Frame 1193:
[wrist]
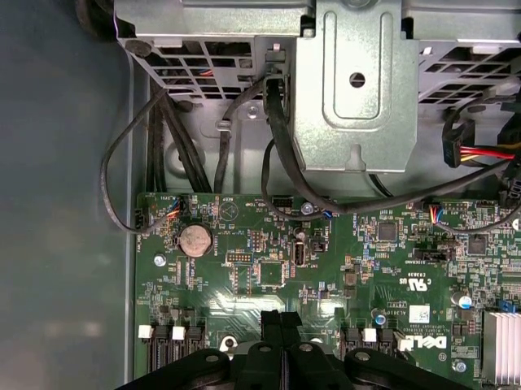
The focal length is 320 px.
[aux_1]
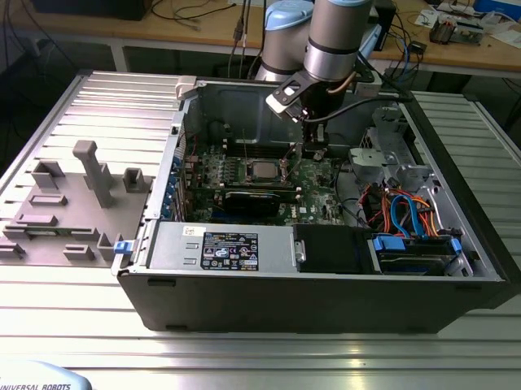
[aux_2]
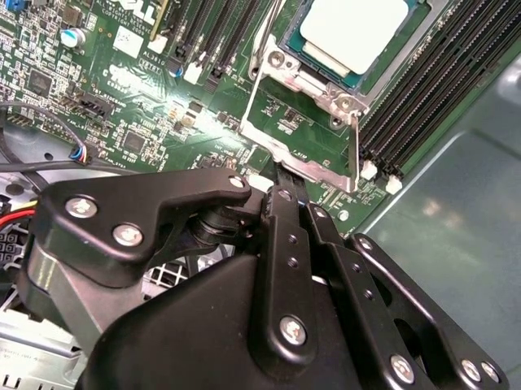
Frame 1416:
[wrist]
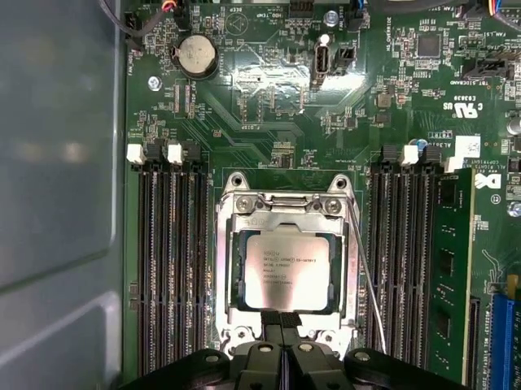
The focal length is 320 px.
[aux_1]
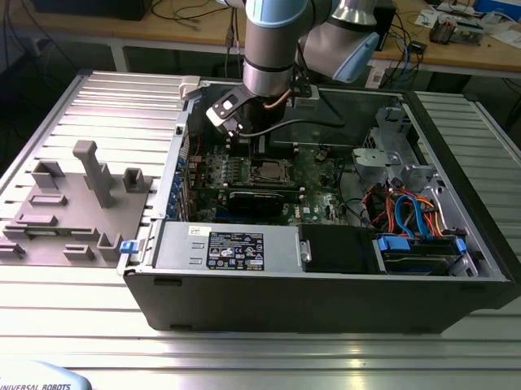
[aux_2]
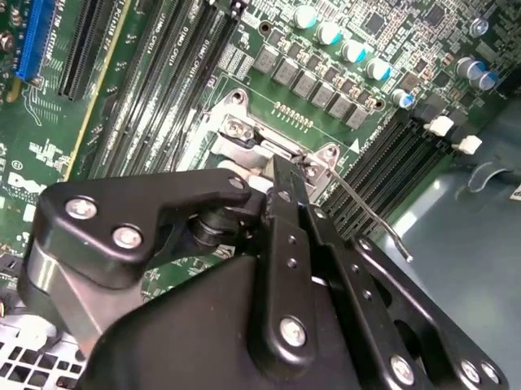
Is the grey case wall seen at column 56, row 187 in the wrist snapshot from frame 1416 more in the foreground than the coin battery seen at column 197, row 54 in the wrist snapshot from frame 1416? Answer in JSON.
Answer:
{"result": true}
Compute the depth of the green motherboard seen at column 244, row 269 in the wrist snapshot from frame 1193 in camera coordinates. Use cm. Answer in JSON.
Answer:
{"result_cm": 20.8}
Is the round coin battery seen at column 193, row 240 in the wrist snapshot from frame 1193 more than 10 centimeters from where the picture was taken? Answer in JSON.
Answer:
{"result": true}
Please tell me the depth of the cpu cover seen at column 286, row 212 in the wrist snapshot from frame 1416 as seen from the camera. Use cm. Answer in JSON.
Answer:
{"result_cm": 16.7}
